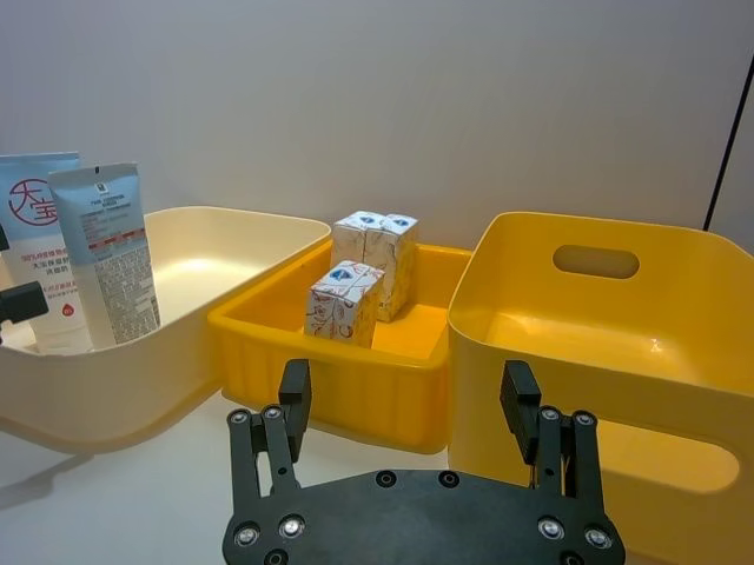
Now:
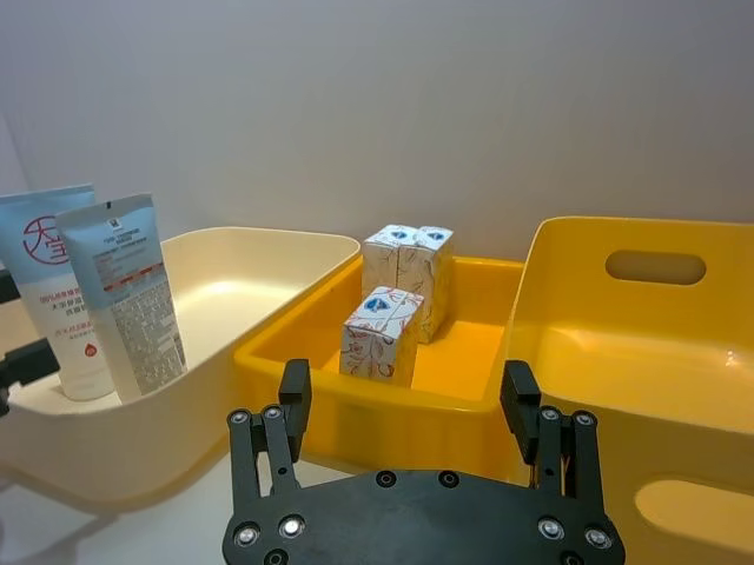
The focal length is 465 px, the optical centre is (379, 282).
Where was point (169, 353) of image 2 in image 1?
[145, 313]
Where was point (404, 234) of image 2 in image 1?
[372, 220]
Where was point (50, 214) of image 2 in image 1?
[36, 177]
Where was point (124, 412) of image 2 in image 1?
[100, 358]
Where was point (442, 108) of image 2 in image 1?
[413, 106]
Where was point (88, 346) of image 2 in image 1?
[66, 306]
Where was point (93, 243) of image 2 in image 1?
[81, 203]
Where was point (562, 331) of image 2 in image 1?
[512, 316]
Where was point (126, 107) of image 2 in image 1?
[110, 84]
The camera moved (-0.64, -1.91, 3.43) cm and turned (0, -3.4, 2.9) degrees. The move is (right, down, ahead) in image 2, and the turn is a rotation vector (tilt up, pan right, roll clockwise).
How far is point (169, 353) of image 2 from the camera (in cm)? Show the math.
Same point in image 1: (145, 313)
Lens distortion: small
With the camera's turn undone = (145, 313) rotated by (0, 3.4, -2.9) degrees = (180, 323)
Shift in y = 323 − 353 = -30 px
Pixels from centre = 323 − 282 = 41 px
Depth = (focal length × move down − pixels from centre × move ahead) / shift = (465 × (-1.91) − 41 × 3.43) / (-30) = (-888.15 − 140.63) / (-30) = -1028.78 / (-30) = 34.3 cm
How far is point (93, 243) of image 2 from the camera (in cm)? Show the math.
Same point in image 1: (81, 203)
Lens distortion: small
With the camera's turn undone = (81, 203) rotated by (0, 3.4, -2.9) degrees = (115, 220)
Shift in y = 220 − 243 = -23 px
Pixels from centre = 220 − 282 = -62 px
Depth = (focal length × move down − pixels from centre × move ahead) / shift = (465 × (-1.91) − (-62) × 3.43) / (-23) = (-888.15 − (-212.66)) / (-23) = -675.49 / (-23) = 29.4 cm
